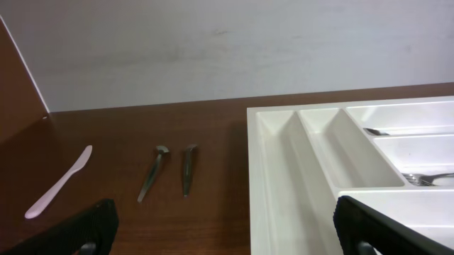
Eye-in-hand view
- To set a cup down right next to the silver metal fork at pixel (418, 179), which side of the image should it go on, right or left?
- right
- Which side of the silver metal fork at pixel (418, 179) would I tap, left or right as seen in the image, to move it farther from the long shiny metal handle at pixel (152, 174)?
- left
